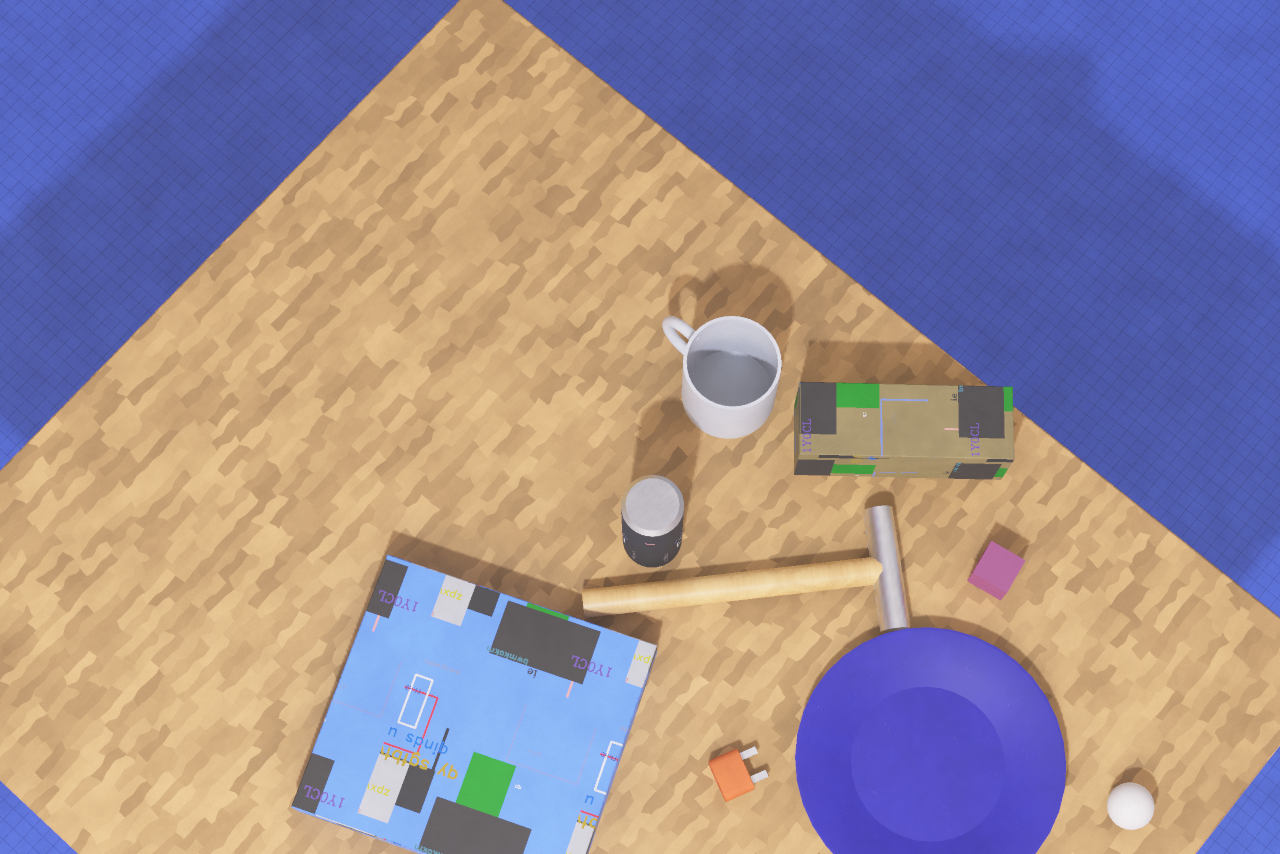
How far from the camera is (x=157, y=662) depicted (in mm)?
1844

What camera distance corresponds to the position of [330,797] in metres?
1.768

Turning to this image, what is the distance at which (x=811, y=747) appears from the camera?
180.4cm

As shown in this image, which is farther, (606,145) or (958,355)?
(958,355)

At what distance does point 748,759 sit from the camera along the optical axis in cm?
181.9

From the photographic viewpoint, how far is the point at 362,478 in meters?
1.889

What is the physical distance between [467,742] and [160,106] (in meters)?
1.419

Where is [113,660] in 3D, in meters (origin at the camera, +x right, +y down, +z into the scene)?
(-0.466, 0.206, 1.845)

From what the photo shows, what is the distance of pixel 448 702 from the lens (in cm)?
179.0

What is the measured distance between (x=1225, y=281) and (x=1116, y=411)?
0.793ft

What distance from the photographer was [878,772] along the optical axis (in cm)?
181.1

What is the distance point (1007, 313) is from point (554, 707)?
1229 mm

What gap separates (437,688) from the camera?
70.59 inches

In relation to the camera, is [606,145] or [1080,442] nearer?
[606,145]

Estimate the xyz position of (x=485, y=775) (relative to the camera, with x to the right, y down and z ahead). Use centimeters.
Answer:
(-13.1, 29.6, 177.3)

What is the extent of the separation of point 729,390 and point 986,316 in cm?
98.4

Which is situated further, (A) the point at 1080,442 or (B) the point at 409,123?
(A) the point at 1080,442
